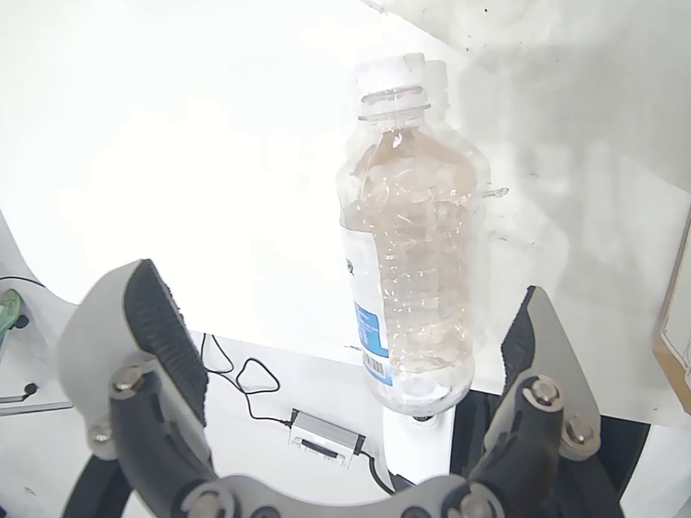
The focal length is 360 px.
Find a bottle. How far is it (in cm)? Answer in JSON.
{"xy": [409, 176], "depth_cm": 15.3}
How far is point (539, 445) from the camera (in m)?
0.072
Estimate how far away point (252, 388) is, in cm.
135.7
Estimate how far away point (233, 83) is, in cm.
20.5
